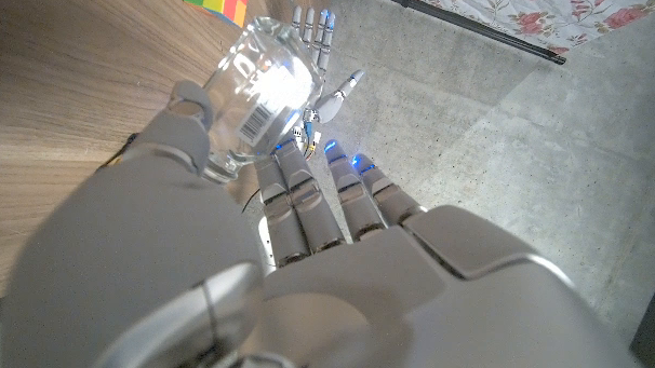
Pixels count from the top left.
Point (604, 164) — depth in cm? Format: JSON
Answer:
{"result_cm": 94.3}
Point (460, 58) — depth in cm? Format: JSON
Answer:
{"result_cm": 92.7}
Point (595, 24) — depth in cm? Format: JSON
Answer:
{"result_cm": 69.3}
